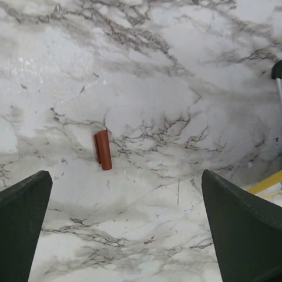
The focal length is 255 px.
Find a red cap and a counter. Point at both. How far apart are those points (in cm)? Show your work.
Red cap: at (103, 150), depth ≈ 26.1 cm
Counter: at (168, 76), depth ≈ 27.0 cm
Gap across the image ≈ 10.3 cm
Depth gap = 27.0 - 26.1 = 0.9 cm
Total distance = √(gap across the image² + depth gap²) = √(10.3² + 0.9²) = 10.3 cm
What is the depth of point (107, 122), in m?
0.27
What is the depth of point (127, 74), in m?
0.26
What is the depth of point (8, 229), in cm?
10.0
